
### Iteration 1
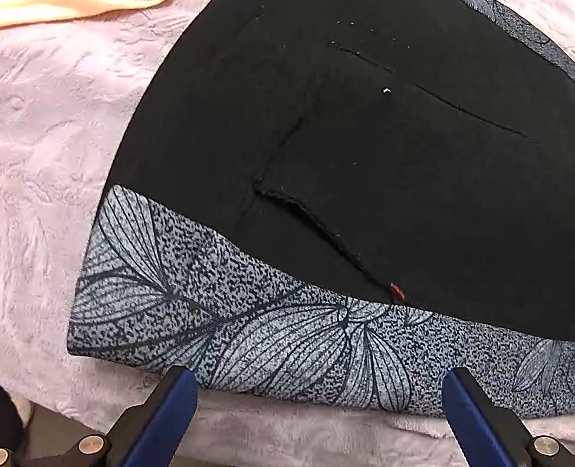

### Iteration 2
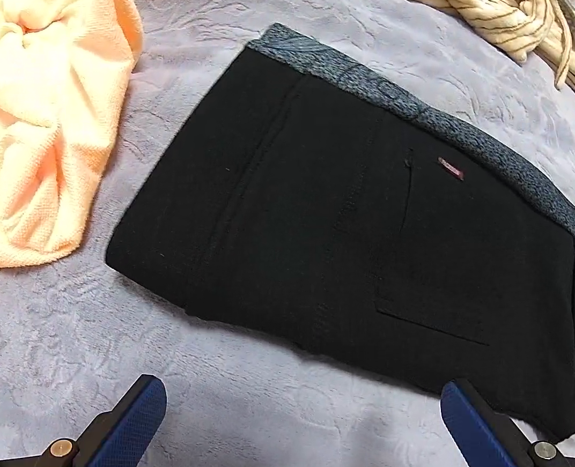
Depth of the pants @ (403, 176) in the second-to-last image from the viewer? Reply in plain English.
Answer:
Estimated at 180 mm.
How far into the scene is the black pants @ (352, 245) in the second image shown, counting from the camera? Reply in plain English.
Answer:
Close to 169 mm.
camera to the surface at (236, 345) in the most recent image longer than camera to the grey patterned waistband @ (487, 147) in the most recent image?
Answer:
no
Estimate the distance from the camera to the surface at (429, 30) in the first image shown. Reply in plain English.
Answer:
It's about 213 mm away.
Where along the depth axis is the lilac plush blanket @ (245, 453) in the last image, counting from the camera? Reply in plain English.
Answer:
138 mm from the camera.
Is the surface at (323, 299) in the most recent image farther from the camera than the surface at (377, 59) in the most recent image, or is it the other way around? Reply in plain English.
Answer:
The surface at (377, 59) in the most recent image lies farther out.
